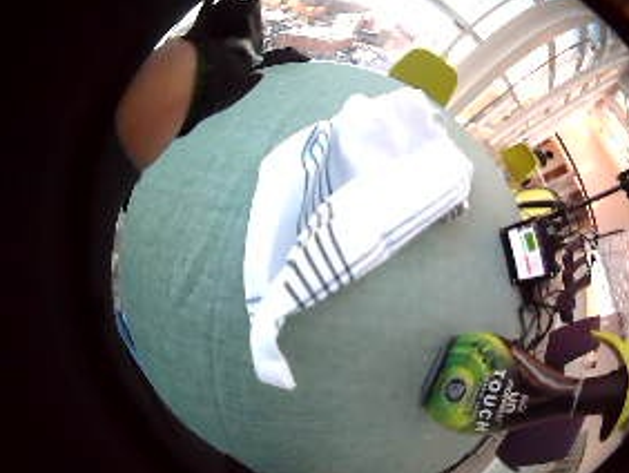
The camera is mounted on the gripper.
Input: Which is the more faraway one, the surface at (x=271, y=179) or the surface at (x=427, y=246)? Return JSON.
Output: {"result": "surface at (x=427, y=246)"}
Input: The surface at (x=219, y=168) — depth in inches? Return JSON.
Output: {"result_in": 7.0}
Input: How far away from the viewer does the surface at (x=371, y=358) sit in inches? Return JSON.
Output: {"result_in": 5.8}
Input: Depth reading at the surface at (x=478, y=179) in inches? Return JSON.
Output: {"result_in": 11.8}
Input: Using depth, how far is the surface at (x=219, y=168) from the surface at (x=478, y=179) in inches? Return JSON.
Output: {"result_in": 20.3}
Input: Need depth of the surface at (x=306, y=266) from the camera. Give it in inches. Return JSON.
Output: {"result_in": 4.9}
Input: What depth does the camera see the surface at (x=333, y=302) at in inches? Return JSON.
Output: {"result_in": 6.3}
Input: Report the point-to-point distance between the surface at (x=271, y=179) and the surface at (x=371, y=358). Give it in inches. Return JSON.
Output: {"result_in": 7.4}
